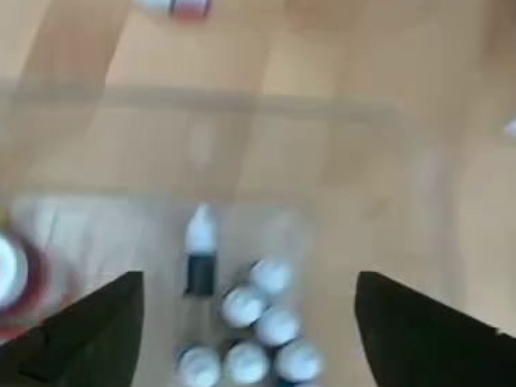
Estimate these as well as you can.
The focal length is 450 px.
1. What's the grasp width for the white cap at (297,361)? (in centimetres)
2.0 centimetres
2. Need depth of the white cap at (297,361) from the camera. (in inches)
8.4 inches
